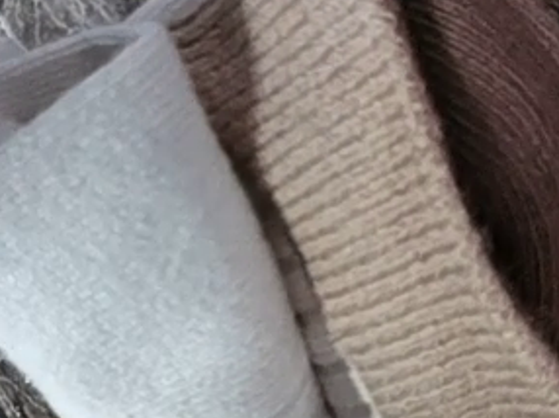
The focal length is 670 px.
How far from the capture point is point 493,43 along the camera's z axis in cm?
6.0

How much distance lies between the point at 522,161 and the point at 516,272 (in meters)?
0.011

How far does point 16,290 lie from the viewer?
59 mm

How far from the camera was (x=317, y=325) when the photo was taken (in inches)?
2.71

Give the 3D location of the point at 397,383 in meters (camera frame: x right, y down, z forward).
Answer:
(0.012, 0.018, 0.066)

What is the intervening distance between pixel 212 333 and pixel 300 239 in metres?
0.013

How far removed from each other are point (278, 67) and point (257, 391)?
31 millimetres

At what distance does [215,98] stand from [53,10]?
5.6 centimetres

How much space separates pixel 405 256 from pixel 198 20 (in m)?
0.031

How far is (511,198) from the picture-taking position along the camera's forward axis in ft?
0.205

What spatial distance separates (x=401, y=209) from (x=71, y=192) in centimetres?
3.0

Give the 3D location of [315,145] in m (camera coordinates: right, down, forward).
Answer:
(0.003, -0.006, 0.063)

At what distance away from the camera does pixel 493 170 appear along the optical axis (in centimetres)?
6.3

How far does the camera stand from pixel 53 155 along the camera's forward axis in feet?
0.186

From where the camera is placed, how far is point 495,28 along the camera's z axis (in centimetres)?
6.0

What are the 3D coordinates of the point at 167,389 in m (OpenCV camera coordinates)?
(-0.011, 0.017, 0.062)

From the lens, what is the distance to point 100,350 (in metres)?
0.061

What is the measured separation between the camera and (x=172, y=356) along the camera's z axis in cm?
6.2
